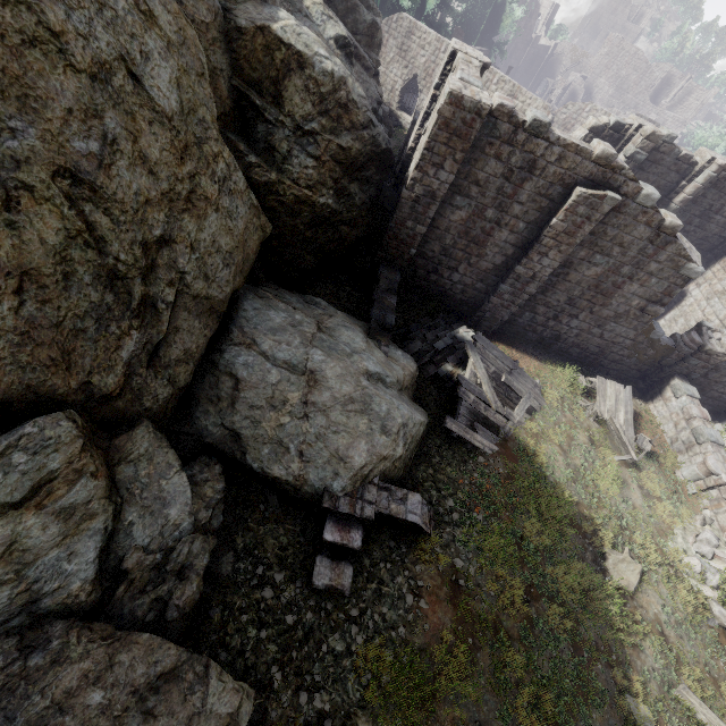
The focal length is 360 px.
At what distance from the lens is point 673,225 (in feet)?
39.6

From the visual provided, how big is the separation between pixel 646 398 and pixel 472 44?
52.9 meters

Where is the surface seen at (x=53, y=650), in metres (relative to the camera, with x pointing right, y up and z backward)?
(-4.31, -4.01, -5.07)

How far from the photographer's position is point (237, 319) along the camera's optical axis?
391 inches

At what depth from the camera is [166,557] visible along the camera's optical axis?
6.57 meters

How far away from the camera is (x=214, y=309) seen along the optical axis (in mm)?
9008

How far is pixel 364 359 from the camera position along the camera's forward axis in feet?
34.4

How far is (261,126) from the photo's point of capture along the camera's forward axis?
33.6ft

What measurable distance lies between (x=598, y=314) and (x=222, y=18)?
16.2 m

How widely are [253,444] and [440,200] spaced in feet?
32.4

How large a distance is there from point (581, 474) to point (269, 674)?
37.0ft

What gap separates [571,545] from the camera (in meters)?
10.8

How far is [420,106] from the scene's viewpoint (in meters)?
31.0

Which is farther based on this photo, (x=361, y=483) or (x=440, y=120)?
(x=440, y=120)

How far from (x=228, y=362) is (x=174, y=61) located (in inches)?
247

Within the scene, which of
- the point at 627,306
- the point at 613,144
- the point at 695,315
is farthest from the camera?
the point at 695,315

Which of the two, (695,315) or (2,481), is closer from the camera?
(2,481)

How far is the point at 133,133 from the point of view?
21.5ft

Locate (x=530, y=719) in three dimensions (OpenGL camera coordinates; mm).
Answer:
(3527, -7521, -7652)

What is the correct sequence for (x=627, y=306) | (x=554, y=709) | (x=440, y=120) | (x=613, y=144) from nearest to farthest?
(x=554, y=709)
(x=440, y=120)
(x=627, y=306)
(x=613, y=144)

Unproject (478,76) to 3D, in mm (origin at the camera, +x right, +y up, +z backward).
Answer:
(3715, 9241, -11711)

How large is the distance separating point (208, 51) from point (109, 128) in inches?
173

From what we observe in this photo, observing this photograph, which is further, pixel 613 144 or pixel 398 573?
pixel 613 144
